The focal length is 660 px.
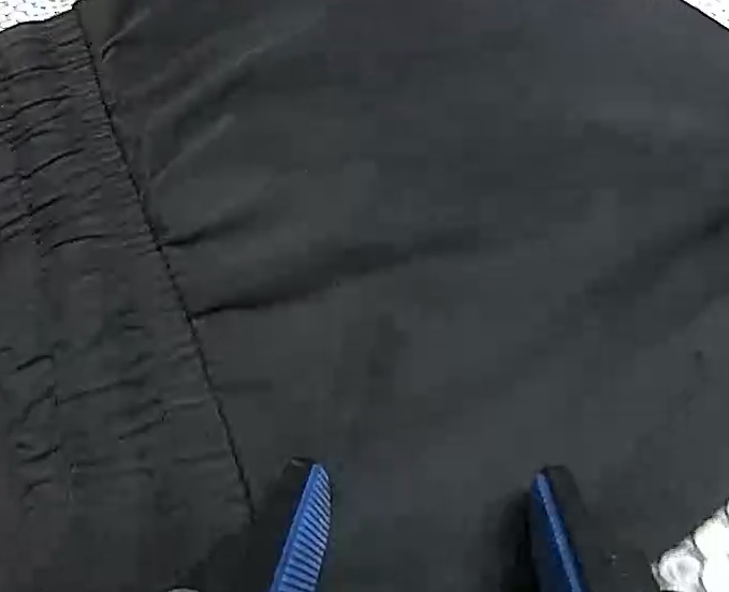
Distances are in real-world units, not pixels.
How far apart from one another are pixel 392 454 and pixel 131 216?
9.8cm

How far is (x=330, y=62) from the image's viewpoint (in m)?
0.220

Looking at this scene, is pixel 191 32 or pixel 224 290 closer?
pixel 224 290

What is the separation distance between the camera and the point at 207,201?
17.8 centimetres

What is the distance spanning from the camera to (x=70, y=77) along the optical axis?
8.66 inches

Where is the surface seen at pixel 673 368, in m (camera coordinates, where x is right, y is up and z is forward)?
(0.075, -0.017, 0.148)

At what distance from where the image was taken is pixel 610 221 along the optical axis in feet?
0.575

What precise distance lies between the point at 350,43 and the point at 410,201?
0.269 ft

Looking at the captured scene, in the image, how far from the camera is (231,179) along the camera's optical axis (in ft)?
0.602

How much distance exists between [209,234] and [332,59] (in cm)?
8.8

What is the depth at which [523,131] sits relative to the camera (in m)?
0.198

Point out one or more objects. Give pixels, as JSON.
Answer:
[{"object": "elastic waistband", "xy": [58, 198]}]

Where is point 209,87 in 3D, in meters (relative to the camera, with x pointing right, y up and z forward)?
(-0.053, 0.070, 0.213)

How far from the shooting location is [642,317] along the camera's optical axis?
0.517 ft

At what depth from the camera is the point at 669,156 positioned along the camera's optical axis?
0.626 ft

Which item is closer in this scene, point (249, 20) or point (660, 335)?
point (660, 335)

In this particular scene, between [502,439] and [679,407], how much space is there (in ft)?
0.151
